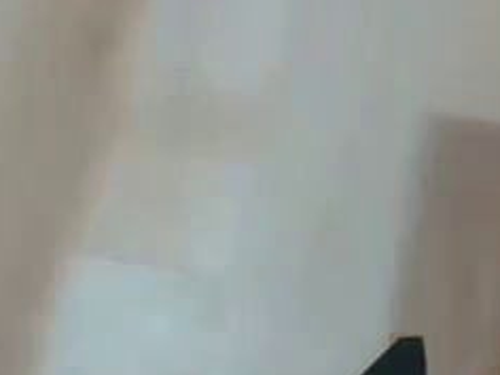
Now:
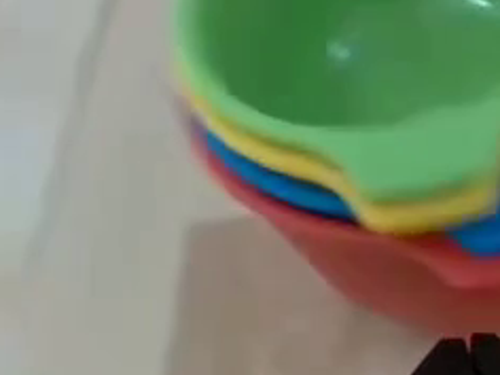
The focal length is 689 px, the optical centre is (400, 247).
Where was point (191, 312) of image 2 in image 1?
[430, 201]
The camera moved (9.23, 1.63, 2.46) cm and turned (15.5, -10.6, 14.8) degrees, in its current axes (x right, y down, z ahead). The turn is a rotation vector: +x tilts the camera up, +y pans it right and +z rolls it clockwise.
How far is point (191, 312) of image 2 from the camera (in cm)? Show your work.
In image 1: (430, 201)
Lens distortion: small
With the camera's turn undone = (430, 201) rotated by (-15.5, 10.6, -14.8) degrees = (573, 365)
Disparity in x = 573 - 191 = 382 px
Pixels from centre = 573 - 400 = 173 px
Depth = (focal length * move right - pixels from centre * move ahead) / disparity = (689 * 9.23 - 173 * 2.46) / 382 = (6359.47 - 425.58) / 382 = 5933.89 / 382 = 15.5 cm
